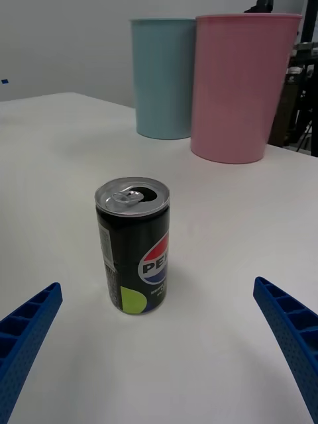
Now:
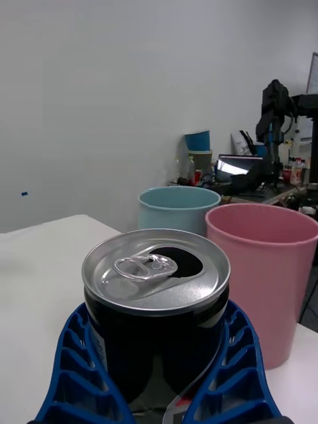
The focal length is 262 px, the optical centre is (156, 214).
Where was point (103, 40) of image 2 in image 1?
out of view
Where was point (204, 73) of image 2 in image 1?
out of view
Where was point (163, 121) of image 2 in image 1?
[151, 6]
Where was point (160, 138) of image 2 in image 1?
hidden
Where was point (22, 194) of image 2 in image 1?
[2, 81]
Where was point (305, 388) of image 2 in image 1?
[272, 171]
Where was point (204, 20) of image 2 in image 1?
out of view
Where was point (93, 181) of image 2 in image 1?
[78, 74]
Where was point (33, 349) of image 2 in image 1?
[38, 157]
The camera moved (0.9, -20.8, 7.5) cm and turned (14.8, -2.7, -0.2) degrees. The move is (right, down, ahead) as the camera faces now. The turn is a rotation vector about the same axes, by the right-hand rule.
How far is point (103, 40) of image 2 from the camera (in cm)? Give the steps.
In image 1: out of view, so can't triangulate
Depth ≈ 146.2 cm
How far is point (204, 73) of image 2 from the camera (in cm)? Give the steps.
In image 1: out of view, so can't triangulate
Depth ≈ 207.3 cm
